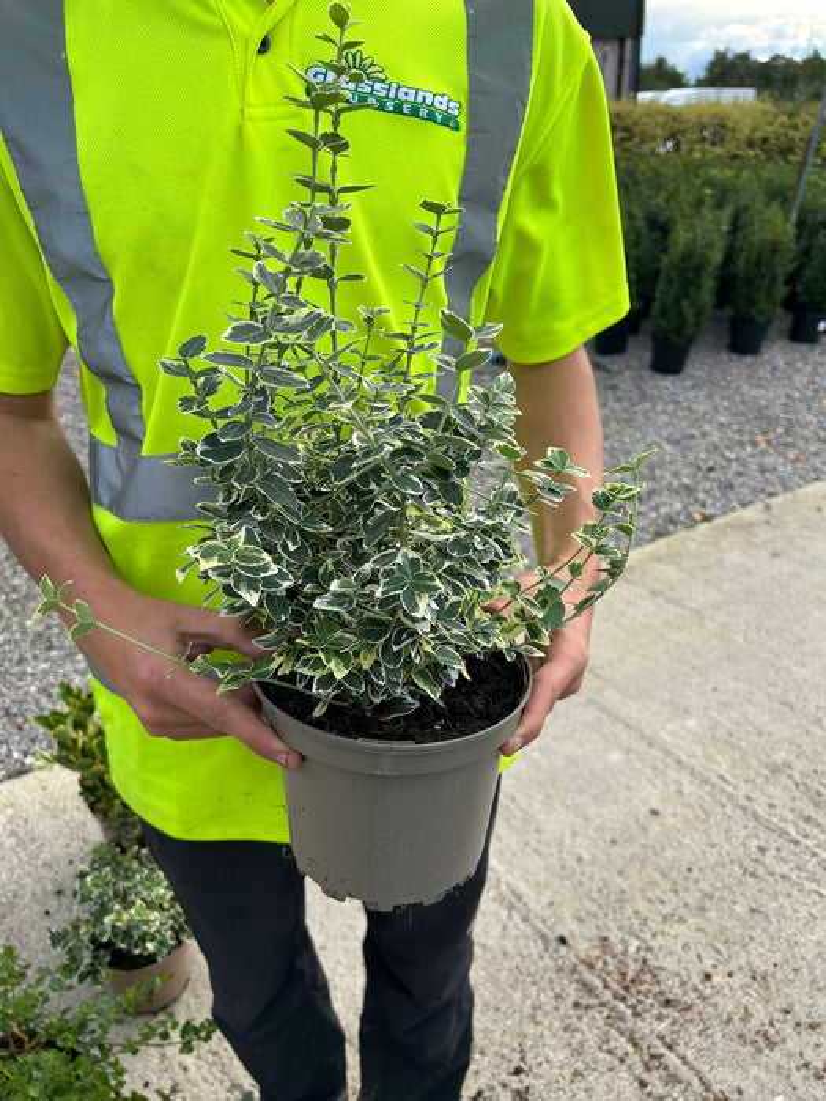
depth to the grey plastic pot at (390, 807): 0.90 m
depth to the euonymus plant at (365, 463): 0.79 m
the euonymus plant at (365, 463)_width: 0.37 m
